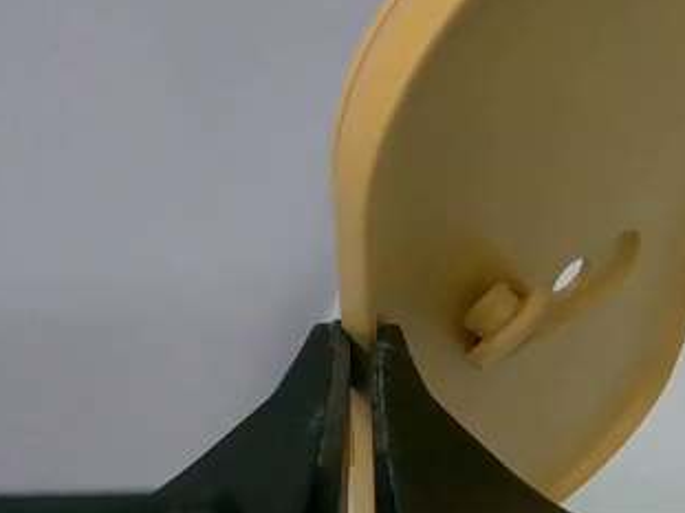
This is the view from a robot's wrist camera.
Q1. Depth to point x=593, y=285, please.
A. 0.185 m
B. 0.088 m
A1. A. 0.185 m

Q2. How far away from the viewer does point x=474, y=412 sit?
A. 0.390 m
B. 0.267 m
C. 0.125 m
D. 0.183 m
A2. D. 0.183 m

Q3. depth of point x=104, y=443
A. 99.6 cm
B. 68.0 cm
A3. B. 68.0 cm

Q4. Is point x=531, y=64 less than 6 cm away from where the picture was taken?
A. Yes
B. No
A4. B. No

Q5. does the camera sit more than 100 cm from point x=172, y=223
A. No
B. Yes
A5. A. No

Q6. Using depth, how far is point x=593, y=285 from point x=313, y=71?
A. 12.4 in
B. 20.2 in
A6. B. 20.2 in

